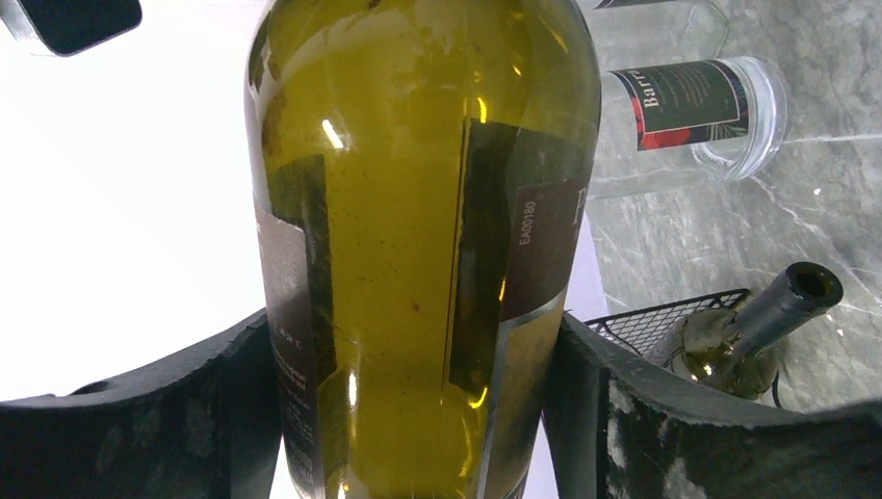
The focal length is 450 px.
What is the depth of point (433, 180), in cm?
7.1
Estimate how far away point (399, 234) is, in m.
0.07
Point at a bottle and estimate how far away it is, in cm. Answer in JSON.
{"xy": [423, 101], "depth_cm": 6.8}
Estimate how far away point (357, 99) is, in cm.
6.8
